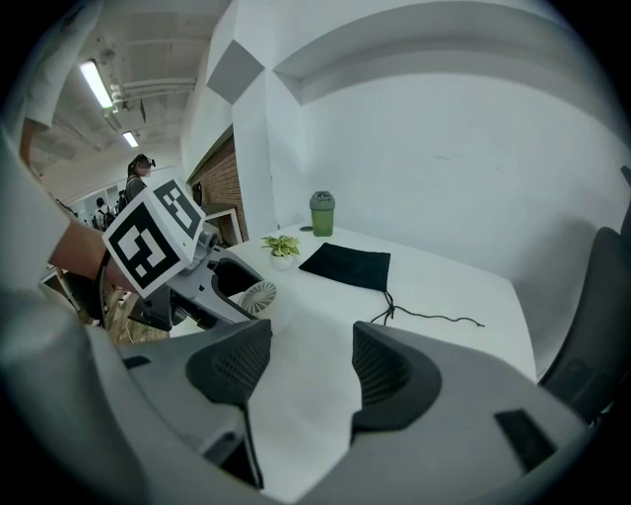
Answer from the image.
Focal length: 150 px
- the fan at pixel [259, 295] camera range: 18.7 cm
- depth to the spot at pixel [389, 337]: 6.3 cm
- camera depth of the spot at pixel [397, 359]: 4.9 cm
- distance the spot at pixel [408, 304] to the fan at pixel [259, 295]: 25.2 cm
- sensor-to-spot at pixel [408, 304] distance: 23.7 cm
